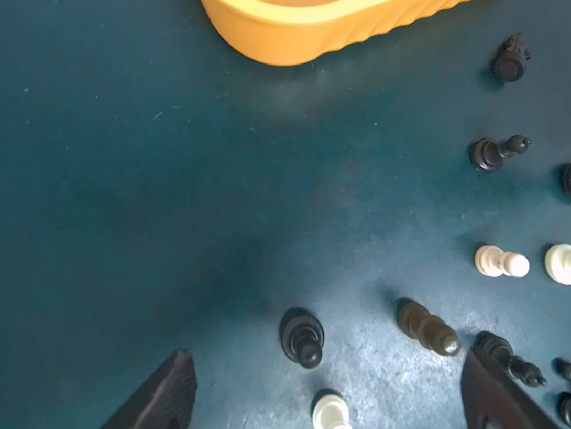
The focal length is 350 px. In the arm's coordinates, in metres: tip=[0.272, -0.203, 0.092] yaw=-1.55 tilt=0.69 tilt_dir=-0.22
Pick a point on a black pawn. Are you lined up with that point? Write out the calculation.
Black pawn: pixel (302, 340)
Spot straight below the gripper: (296, 325)
Offset right in the picture: about 0.002 m
Offset up in the picture: about -0.004 m
Picture right, in the arm's axes = (cos(yaw), sin(yaw)) = (cos(-1.55), sin(-1.55)) = (0.021, -1.000)
Picture up, in the arm's axes = (-sin(yaw), cos(yaw)) = (1.000, 0.021)
Move = offset right * picture right + offset up * picture up = 0.002 * (0.021, -1.000) + (-0.004) * (1.000, 0.021) = (-0.004, -0.002) m
New position = tip + move = (0.272, -0.203) + (-0.004, -0.002) = (0.268, -0.205) m
Length of the move = sqrt((-0.004)^2 + (-0.002)^2) = 0.004 m
Lined up (within 0.02 m)? 0.004 < 0.02, so yes
